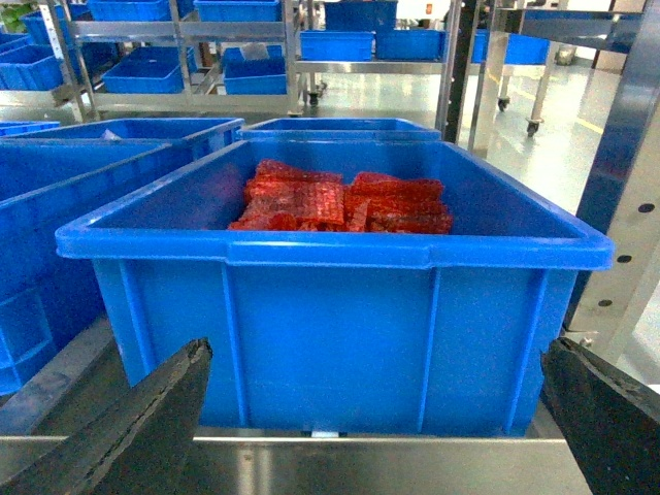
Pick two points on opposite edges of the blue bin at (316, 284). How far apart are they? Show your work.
Physical size ≈ 30.8 cm
Edges: (98, 278), (570, 292)
Size in the image = sqrt((570 - 98)^2 + (292 - 278)^2) = 472 px
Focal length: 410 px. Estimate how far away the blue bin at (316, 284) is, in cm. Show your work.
Distance from the camera = focal length * physical size / size in the image = 410 * 30.8 / 472 = 26.8 cm
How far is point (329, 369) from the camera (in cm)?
29.3
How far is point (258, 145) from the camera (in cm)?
69.3
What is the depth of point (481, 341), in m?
0.28
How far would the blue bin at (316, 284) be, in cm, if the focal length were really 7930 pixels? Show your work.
Distance from the camera = focal length * physical size / size in the image = 7930 * 30.8 / 472 = 517.5 cm
